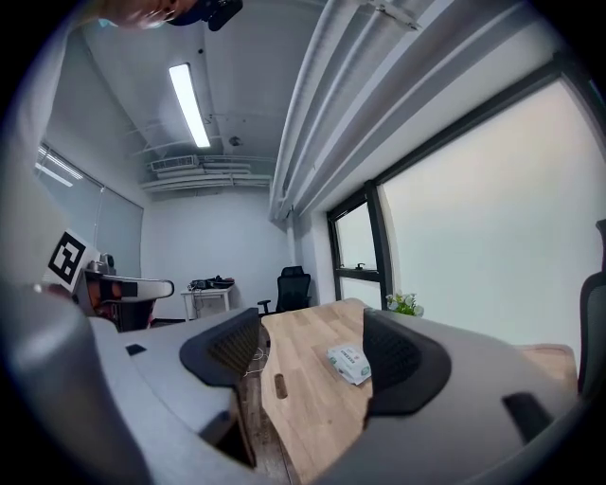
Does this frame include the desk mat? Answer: nope
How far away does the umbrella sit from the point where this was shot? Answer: I don't see any umbrella in this image.
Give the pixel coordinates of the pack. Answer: 348,363
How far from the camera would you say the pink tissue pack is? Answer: I don't see the pink tissue pack anywhere in the frame.
